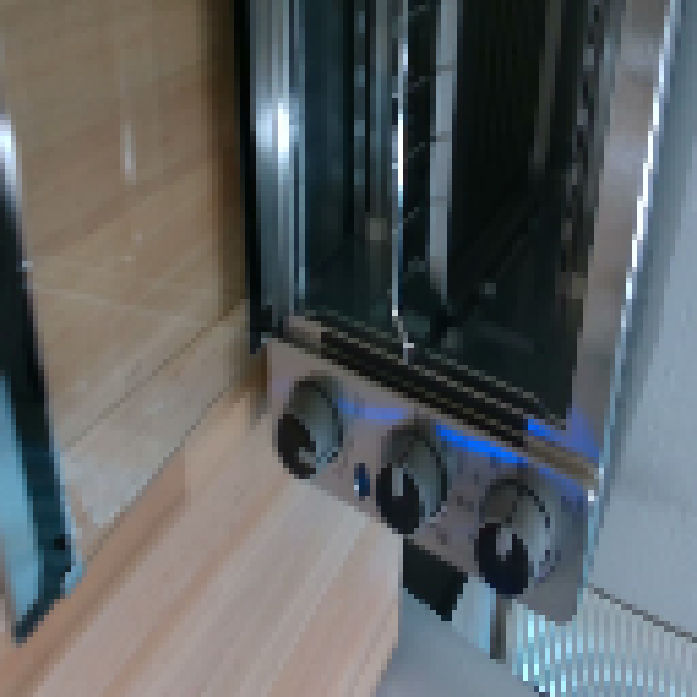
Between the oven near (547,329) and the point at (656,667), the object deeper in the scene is the point at (656,667).
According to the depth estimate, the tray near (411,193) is 360 millimeters from the camera.
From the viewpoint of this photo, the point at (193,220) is 356 millimeters away.
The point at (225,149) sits 368 millimeters from the camera.
